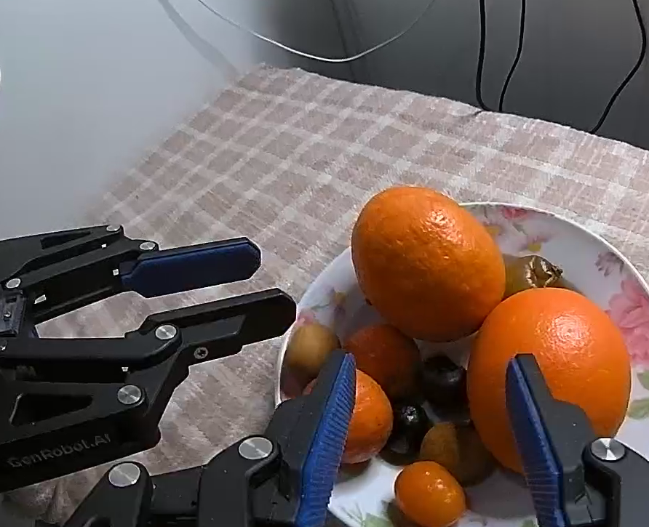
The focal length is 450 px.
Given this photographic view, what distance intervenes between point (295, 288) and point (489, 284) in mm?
143

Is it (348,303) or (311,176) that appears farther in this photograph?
(311,176)

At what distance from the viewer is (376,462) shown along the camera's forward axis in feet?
0.601

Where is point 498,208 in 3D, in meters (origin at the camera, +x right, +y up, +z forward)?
(0.092, 0.029, 0.226)

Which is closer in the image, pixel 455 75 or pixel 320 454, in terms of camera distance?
pixel 320 454

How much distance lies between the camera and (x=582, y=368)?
0.126 m

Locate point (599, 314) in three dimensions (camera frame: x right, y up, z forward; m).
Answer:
(0.099, -0.020, 0.141)

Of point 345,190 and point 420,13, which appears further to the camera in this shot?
point 420,13

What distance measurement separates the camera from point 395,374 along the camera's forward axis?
0.623 feet

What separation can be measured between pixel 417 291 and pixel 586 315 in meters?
0.065

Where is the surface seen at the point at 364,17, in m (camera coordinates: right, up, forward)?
(0.040, 0.336, 0.551)

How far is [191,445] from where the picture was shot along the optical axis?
0.236 meters

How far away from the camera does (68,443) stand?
0.323ft

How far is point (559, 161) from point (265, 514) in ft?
0.957

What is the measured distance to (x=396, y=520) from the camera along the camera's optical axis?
152mm

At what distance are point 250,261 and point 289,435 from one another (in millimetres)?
109

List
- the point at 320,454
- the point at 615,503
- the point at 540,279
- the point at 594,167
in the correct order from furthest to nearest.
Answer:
the point at 594,167
the point at 540,279
the point at 320,454
the point at 615,503

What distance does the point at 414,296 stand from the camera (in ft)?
0.568

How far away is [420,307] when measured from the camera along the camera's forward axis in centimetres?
17.4

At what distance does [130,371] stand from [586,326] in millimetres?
150

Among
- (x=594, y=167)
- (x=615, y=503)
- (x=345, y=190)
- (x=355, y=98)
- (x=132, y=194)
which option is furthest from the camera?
(x=132, y=194)

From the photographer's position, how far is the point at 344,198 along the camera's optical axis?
32.3cm

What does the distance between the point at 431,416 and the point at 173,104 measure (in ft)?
1.508
